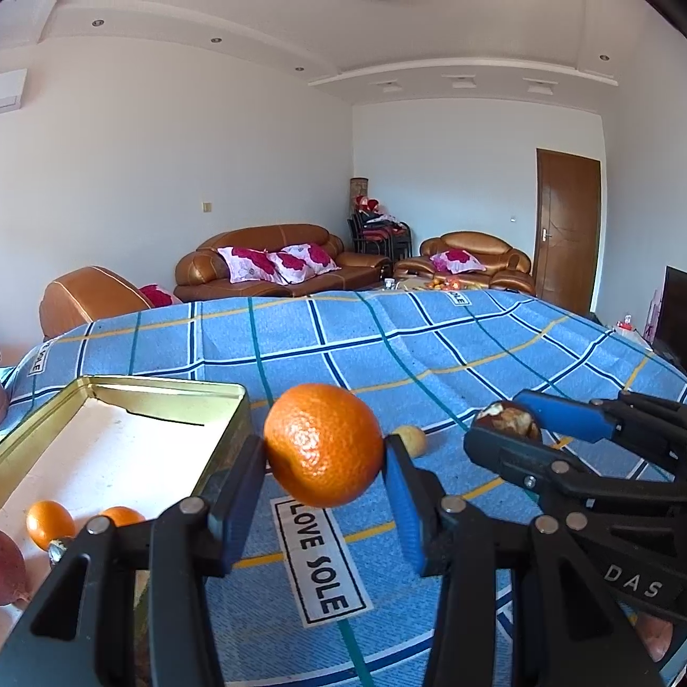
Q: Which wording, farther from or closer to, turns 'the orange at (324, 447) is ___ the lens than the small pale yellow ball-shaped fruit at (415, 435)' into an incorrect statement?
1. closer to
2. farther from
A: 2. farther from
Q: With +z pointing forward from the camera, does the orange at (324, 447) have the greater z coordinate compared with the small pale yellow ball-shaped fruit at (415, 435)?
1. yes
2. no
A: 2. no
